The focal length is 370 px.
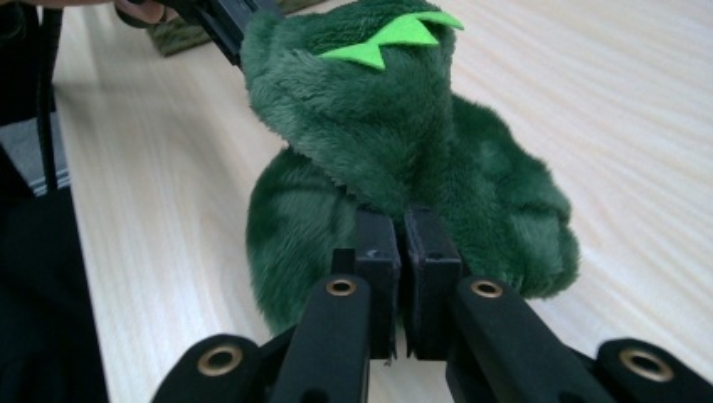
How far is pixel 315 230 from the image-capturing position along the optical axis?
4.25 inches

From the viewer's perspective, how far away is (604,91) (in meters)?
0.254

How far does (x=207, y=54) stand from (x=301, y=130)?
10.52 inches

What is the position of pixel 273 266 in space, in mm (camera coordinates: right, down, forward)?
(-25, 19, 110)

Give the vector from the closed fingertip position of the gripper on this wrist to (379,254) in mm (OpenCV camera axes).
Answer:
(-4, 3, -34)

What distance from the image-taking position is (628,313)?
16.7 centimetres

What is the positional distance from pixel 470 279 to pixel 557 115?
0.716 ft

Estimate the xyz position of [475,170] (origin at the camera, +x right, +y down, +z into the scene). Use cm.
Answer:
(4.2, -1.1, 12.9)

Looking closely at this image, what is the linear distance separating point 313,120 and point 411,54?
0.036 meters

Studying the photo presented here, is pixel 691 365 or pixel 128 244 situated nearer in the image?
pixel 691 365

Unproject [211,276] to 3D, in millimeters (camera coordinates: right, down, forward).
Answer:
(-78, 40, 197)

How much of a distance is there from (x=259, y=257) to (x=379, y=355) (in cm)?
5.2

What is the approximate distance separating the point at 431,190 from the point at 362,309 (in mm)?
61

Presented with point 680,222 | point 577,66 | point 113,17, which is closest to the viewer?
point 680,222

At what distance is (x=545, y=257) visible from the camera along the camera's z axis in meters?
0.105

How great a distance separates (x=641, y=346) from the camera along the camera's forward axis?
5.7 centimetres

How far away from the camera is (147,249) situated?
0.692ft

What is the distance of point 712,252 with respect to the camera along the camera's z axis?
0.181 m

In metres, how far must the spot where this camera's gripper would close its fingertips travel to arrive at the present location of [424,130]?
0.035

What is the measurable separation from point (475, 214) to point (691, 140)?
0.202 meters

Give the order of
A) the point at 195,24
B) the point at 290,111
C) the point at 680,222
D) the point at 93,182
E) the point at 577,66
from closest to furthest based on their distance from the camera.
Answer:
the point at 290,111
the point at 195,24
the point at 680,222
the point at 93,182
the point at 577,66

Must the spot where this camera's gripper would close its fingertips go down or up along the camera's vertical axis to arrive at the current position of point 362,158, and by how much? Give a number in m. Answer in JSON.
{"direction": "up", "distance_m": 0.021}

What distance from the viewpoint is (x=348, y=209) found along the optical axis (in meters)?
0.105

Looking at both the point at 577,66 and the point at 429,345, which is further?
the point at 577,66

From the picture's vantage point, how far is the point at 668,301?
0.169 metres

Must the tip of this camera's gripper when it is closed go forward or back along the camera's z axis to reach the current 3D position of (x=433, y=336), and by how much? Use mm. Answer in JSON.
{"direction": "back", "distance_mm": 35}

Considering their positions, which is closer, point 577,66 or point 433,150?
point 433,150
